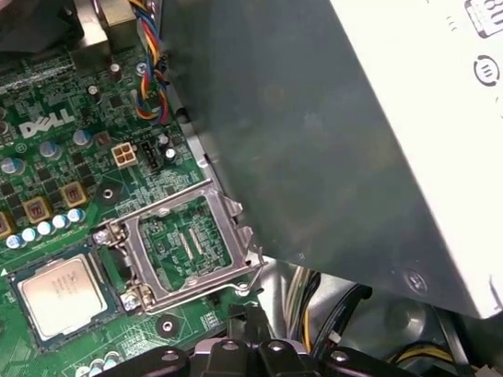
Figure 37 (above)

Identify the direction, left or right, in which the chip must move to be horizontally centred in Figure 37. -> right
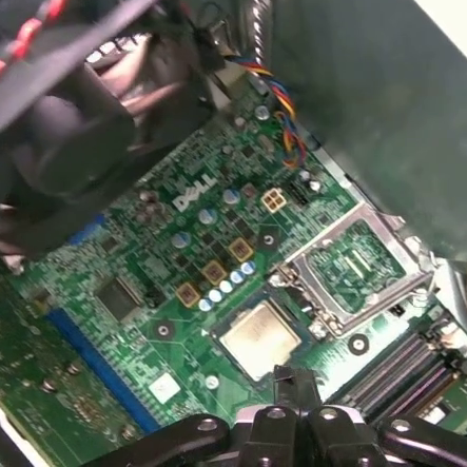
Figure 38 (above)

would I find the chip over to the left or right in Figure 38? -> left
